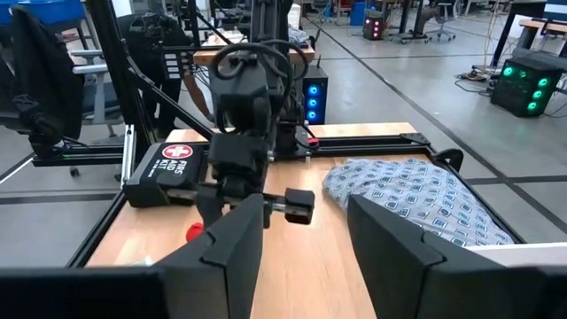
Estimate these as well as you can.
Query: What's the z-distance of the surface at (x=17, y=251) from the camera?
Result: 1.51 m
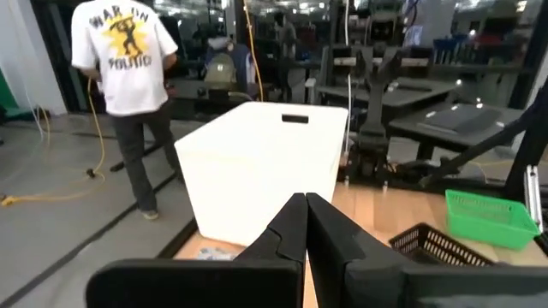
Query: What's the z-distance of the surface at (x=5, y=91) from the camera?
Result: 3.36 m
